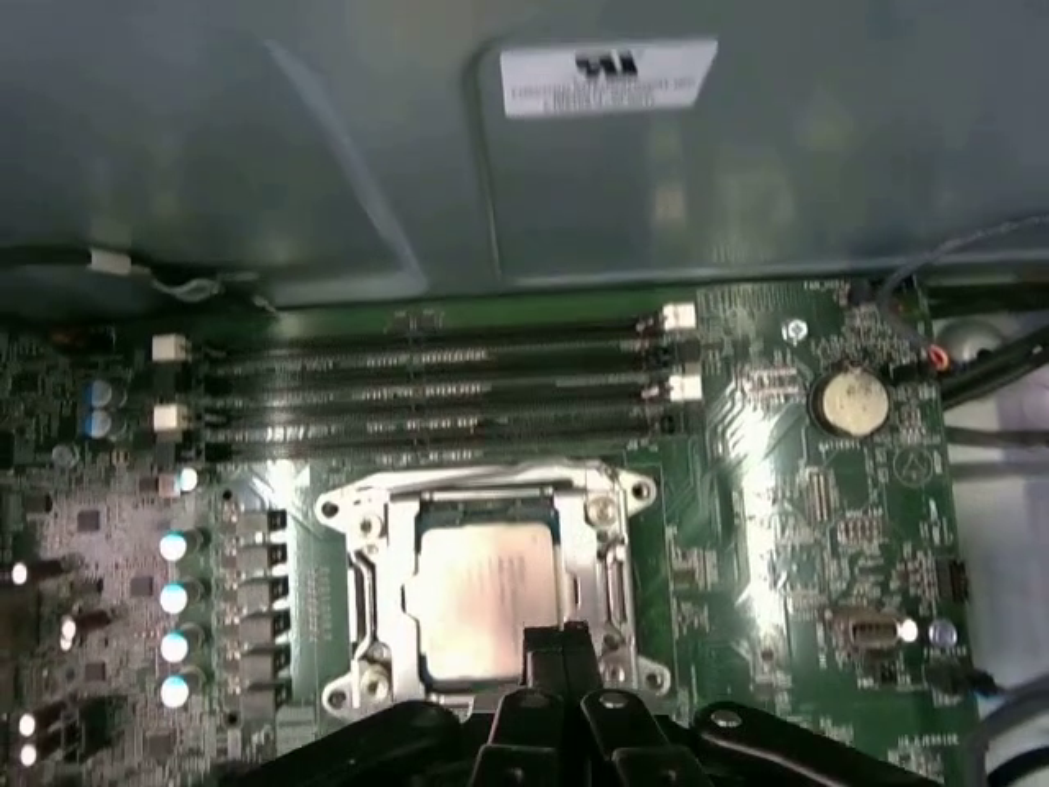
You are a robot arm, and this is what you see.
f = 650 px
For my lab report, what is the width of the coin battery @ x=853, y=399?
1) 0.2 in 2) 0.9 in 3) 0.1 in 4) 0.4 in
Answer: 2
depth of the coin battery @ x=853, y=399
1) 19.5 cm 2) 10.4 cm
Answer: 1
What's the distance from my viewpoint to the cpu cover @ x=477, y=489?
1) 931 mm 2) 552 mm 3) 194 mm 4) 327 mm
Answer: 3
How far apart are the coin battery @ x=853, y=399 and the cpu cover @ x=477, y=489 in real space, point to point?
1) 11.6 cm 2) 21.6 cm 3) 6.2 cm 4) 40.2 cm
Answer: 1
